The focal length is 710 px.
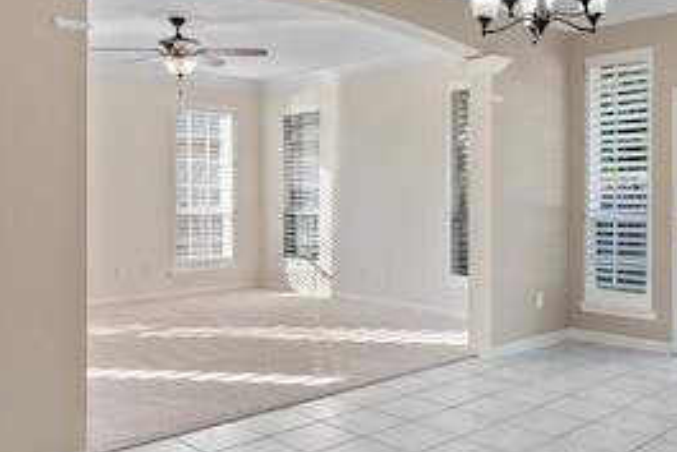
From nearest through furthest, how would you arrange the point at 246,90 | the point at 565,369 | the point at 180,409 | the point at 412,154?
the point at 180,409, the point at 565,369, the point at 412,154, the point at 246,90

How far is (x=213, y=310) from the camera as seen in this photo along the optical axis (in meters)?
8.18

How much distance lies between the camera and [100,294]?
8.53 meters

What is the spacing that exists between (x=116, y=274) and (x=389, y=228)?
3.33 metres

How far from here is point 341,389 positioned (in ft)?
15.7

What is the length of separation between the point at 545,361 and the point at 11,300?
12.7 feet

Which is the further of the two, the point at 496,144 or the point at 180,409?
the point at 496,144

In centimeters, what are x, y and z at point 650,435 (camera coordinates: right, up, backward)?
(171, -114, -376)

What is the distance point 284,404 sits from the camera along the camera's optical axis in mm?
4451

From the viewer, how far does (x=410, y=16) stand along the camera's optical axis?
4986 millimetres

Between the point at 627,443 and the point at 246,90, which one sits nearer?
the point at 627,443

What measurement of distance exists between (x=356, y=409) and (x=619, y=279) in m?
2.90

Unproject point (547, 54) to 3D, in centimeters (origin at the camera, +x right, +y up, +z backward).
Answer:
(185, 150, -608)

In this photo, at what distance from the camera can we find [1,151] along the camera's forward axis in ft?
10.5

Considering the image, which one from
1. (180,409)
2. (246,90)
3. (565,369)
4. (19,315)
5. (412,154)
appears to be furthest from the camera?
(246,90)

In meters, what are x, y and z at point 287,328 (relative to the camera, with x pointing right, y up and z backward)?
(-0.48, -1.01, -7.04)

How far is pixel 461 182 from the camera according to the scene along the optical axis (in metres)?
7.67

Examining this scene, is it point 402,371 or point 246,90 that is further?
point 246,90

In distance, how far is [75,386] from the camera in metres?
3.42

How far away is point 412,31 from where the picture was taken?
200 inches

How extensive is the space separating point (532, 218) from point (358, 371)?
6.66 ft

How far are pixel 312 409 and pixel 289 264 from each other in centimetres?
551

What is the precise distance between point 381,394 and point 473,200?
74.0 inches
